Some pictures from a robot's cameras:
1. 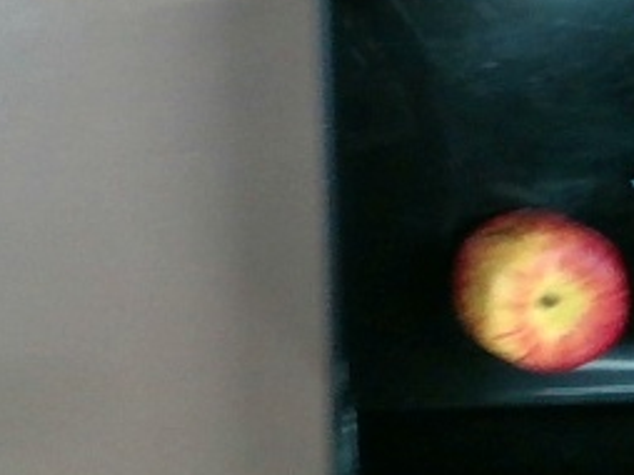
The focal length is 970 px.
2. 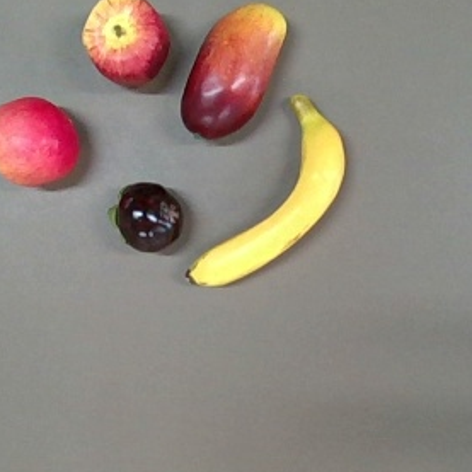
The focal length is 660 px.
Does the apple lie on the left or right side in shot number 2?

left

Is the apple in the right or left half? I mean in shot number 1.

right

